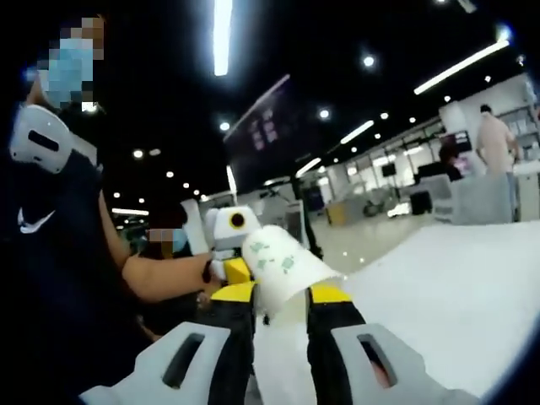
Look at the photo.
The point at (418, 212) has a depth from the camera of 337.4 centimetres.
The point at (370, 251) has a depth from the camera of 288.5 centimetres.
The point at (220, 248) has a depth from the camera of 25.1 centimetres.
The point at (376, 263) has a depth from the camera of 74.1 centimetres.
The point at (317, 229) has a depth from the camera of 616.5 centimetres.
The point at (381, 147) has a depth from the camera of 479.3 centimetres.
